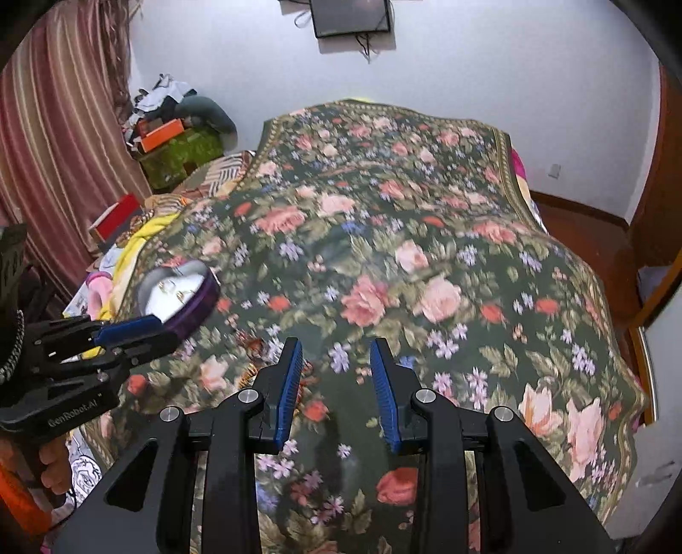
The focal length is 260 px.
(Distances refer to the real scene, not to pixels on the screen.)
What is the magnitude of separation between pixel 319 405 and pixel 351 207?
0.238 metres

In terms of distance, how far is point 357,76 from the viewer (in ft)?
3.635

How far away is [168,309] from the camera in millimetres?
240

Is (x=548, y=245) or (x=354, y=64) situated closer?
(x=548, y=245)

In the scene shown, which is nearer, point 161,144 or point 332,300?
point 332,300

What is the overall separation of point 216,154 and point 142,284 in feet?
5.547

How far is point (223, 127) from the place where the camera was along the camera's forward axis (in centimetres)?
143.1

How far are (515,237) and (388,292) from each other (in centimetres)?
16.0

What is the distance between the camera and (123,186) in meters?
1.282

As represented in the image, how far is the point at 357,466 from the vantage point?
132mm

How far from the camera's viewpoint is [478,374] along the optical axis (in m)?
0.137

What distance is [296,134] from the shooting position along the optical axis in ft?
2.099

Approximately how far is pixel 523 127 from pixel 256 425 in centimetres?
171.0

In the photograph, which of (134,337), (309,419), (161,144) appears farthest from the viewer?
(161,144)

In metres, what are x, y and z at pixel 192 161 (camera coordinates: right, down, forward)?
(-0.721, -0.620, 1.112)

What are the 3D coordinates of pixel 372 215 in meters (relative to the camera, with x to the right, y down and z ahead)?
(0.049, -0.081, 0.313)

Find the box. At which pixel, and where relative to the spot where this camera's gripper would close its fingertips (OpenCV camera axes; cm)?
(179, 293), offset (-16.8, -2.4, 12.3)

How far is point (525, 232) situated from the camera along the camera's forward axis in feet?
0.840
